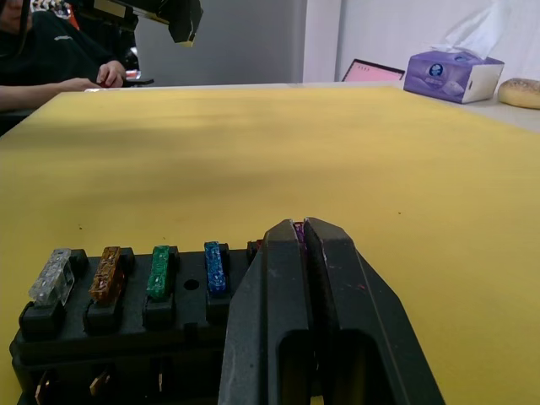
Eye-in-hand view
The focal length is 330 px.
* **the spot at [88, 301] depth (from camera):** 103 mm
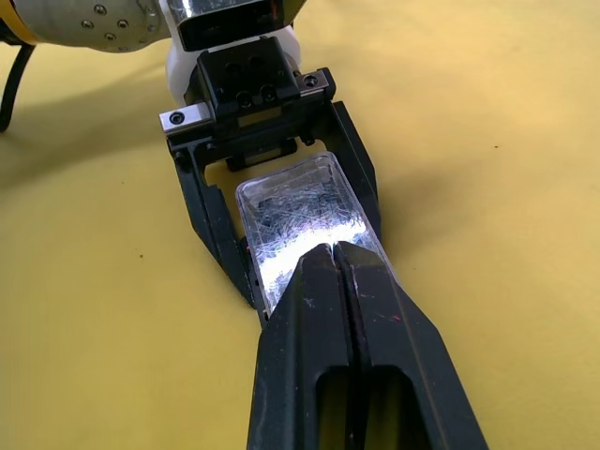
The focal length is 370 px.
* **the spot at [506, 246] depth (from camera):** 133 mm
